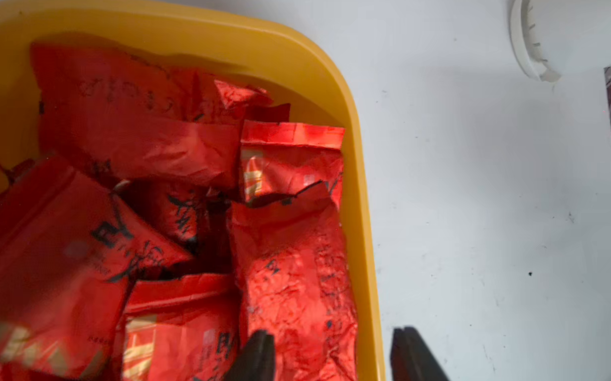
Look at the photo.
What depth does the camera see the spot at pixel column 293, row 254 at (inches)?

6.2 inches, roughly.

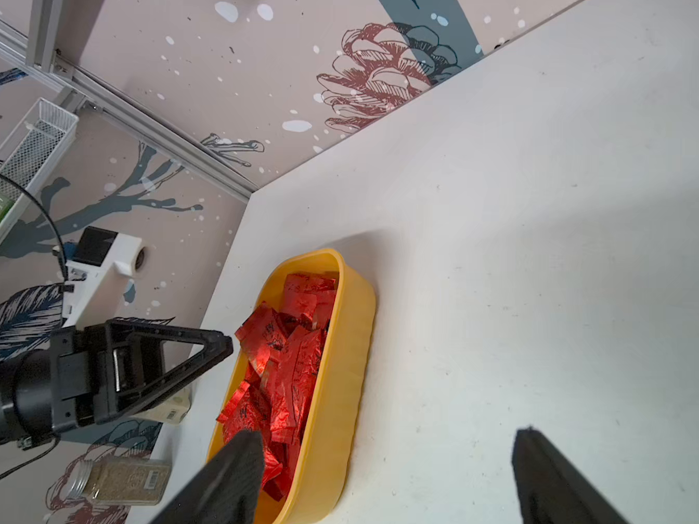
What depth does the camera see the spot at pixel column 297, row 385 at (inches)?

13.4 inches, roughly.

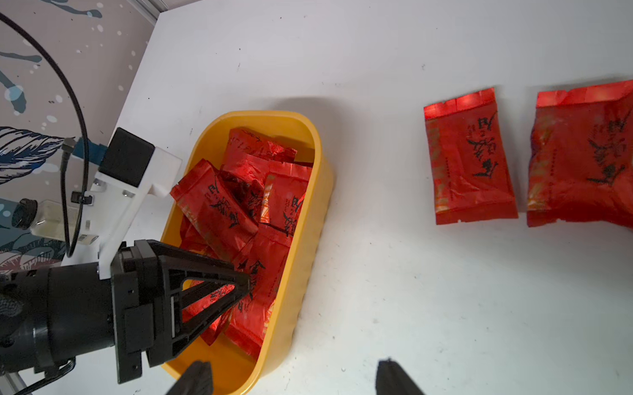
What depth does the camera see the spot at pixel column 229, row 255 at (inches)?

10.7 inches, roughly.

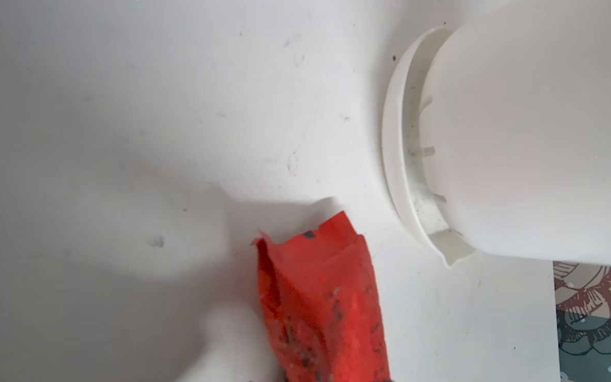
What depth does the camera see the spot at pixel column 593, row 90 at (inches)?

4.0 inches, roughly.

